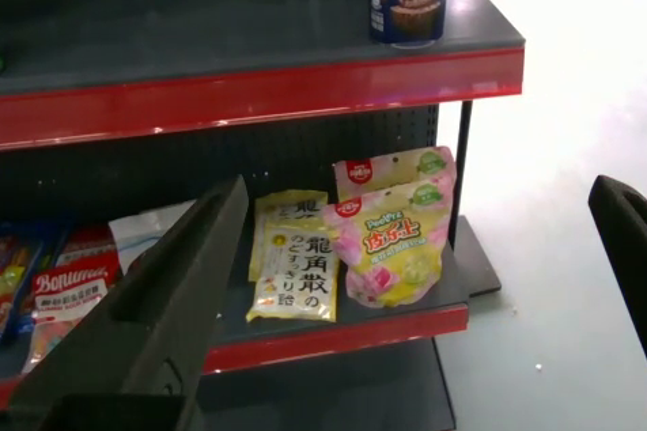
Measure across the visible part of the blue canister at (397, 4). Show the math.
Actual size ≈ 6.2 cm
Endpoints: (370, 4), (445, 4)
Size in the image = 445 - 370 = 75 px
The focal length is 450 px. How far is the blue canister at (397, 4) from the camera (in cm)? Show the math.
Distance = focal length · actual size / size in the image = 450 · 6.2 / 75 = 37.2 cm
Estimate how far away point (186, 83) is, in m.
0.36
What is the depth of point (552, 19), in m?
2.66
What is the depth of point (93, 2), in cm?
49.0
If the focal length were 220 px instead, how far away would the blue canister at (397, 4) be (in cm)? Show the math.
Distance = focal length · actual size / size in the image = 220 · 6.2 / 75 = 18.2 cm
